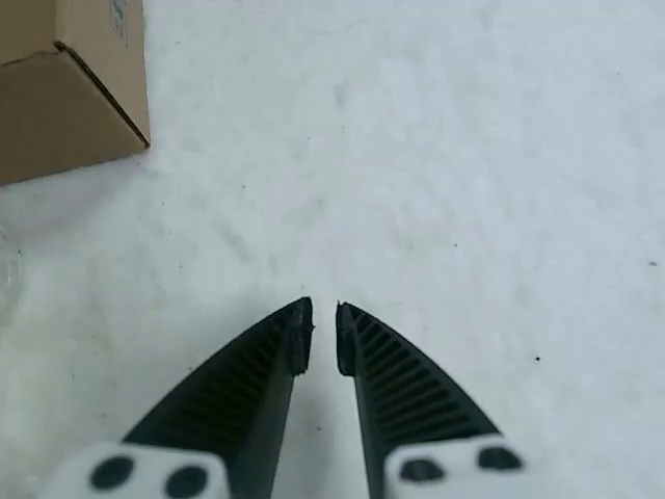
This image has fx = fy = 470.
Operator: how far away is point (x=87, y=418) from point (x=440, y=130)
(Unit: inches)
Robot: They're about 6.3 in apart.
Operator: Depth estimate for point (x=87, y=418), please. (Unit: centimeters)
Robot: Around 15.6 cm.
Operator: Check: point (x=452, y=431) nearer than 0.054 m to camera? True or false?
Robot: false
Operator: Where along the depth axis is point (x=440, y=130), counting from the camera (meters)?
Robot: Its depth is about 0.178 m.
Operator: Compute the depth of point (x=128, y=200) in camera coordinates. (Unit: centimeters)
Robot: That's 18.2 cm.
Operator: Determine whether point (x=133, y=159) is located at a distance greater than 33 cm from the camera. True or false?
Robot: false
